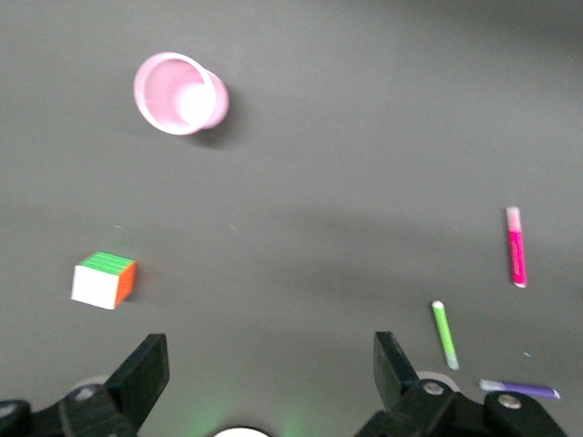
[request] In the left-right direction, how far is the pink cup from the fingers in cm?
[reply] Left 15.2 cm
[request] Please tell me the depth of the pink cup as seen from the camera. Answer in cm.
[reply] 50.1 cm
